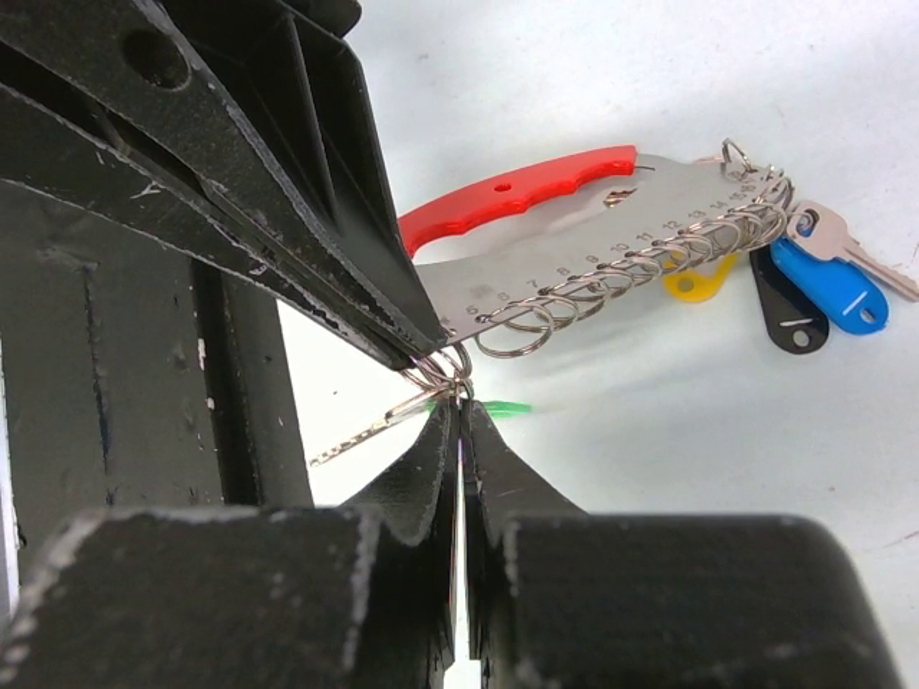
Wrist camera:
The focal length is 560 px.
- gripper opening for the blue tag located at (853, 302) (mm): 19
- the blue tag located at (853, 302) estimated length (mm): 44
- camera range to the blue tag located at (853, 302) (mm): 198
